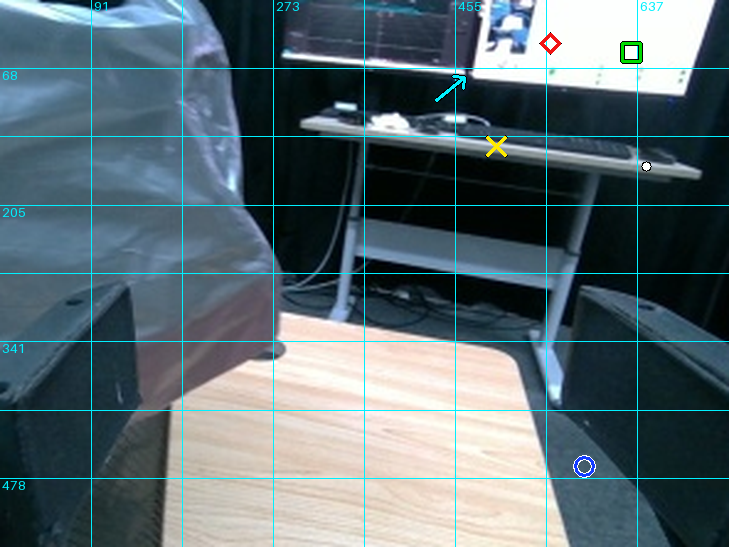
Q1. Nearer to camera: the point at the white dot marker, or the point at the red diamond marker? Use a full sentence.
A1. For the point at the white dot marker versus the point at the red diamond marker, closer to the camera is the point at the white dot marker.

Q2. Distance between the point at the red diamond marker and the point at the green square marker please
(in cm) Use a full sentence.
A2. The estimated distance from the point at the green square marker to the point at the red diamond marker is 22 cm.

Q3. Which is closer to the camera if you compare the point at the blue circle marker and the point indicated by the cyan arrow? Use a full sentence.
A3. Comparing how far the point at the blue circle marker and the point indicated by the cyan arrow are from the camera, the nearer is the point at the blue circle marker.

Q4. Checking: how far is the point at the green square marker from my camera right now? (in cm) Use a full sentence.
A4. The camera is separated from the point at the green square marker by 157 cm.

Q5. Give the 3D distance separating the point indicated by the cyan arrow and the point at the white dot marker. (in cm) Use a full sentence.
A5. As the crow flies, the point indicated by the cyan arrow to the point at the white dot marker is 63 cm.

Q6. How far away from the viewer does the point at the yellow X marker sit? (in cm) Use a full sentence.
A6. The point at the yellow X marker appears at a camera distance of 143 cm.

